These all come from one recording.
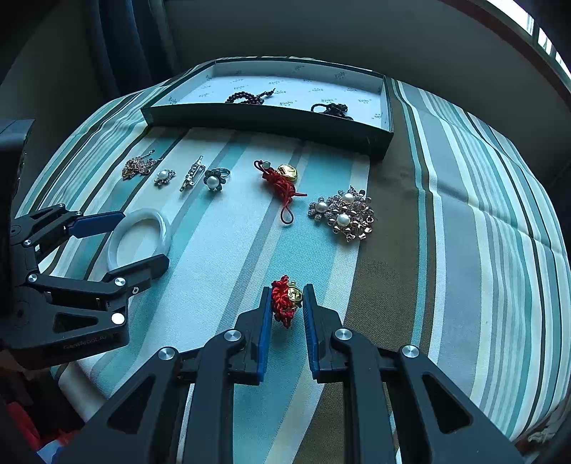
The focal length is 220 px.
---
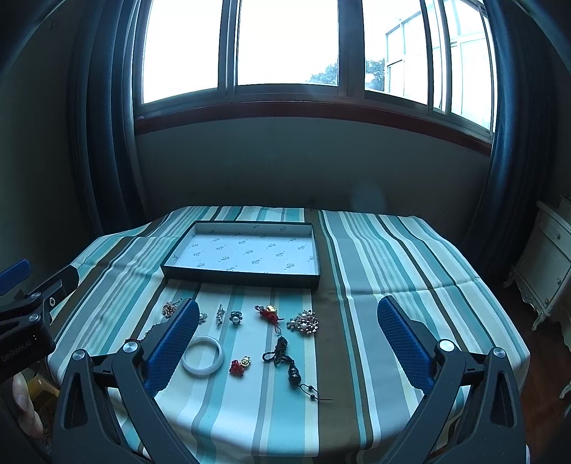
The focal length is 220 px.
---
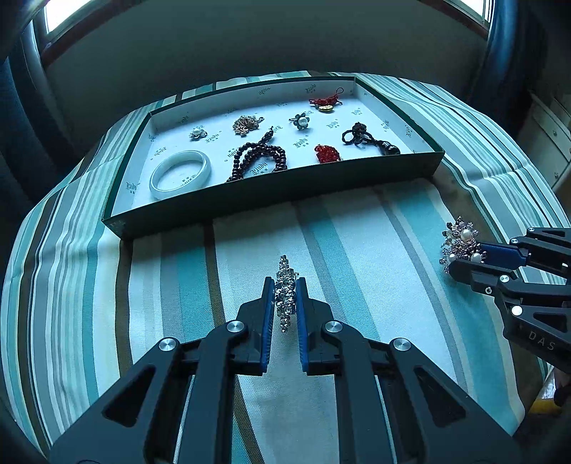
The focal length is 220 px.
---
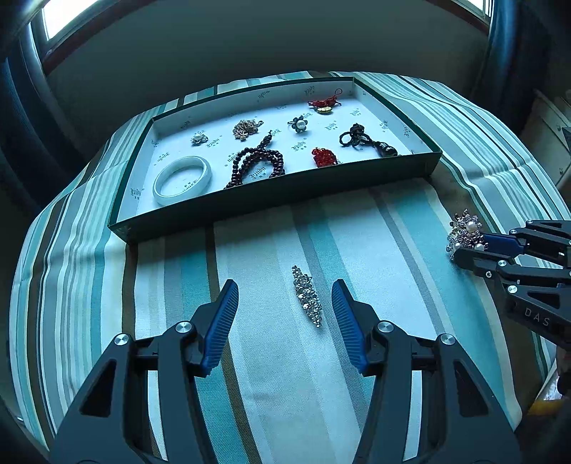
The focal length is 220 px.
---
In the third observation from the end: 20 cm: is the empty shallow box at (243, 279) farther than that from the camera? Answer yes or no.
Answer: yes
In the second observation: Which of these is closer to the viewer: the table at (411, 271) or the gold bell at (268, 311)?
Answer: the gold bell
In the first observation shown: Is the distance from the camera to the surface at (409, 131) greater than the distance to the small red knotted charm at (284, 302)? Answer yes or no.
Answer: yes
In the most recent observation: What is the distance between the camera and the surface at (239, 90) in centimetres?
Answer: approx. 27.1 cm
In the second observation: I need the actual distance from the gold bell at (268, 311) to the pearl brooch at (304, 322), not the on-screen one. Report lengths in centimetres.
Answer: approx. 6.3 cm
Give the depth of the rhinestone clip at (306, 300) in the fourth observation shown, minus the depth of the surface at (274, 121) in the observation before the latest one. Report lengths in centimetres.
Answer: -11.8 cm
